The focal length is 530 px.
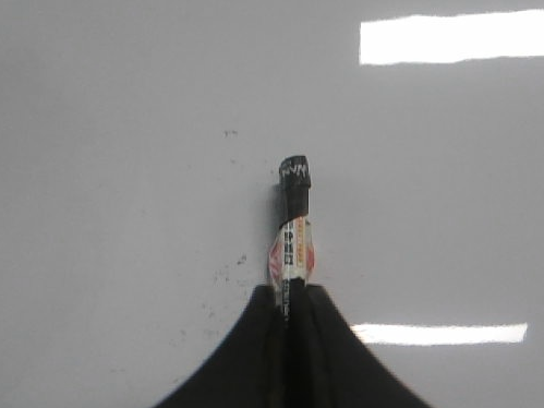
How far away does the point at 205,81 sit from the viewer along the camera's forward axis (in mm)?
397

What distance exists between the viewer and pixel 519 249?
34.7 cm

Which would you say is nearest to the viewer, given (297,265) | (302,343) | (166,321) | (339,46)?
(302,343)

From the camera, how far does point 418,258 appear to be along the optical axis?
35.0cm

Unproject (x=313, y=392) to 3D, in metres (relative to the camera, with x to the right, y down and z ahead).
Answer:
(0.006, 0.029, 0.083)

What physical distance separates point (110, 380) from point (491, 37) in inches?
13.94

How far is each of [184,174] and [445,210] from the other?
181mm

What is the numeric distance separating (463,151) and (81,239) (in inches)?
10.58

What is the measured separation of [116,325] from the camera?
0.35m

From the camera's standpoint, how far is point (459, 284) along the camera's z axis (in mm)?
343

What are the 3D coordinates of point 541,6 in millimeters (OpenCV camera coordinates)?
(202, -148, 396)

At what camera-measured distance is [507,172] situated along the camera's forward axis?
362 mm

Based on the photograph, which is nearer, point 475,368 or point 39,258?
point 475,368

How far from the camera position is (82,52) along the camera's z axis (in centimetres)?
40.8

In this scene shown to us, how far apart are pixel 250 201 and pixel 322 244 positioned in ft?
0.19

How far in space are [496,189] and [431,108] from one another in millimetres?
73

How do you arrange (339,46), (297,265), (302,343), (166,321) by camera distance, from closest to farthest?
(302,343), (297,265), (166,321), (339,46)

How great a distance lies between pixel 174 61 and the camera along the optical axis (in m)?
0.40

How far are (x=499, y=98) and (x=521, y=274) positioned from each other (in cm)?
12.6

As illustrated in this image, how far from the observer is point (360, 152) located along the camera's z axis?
1.225 feet

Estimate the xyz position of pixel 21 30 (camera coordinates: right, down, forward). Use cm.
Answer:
(-19.0, -13.2, 41.7)

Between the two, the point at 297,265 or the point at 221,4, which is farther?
the point at 221,4

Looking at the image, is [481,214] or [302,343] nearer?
[302,343]
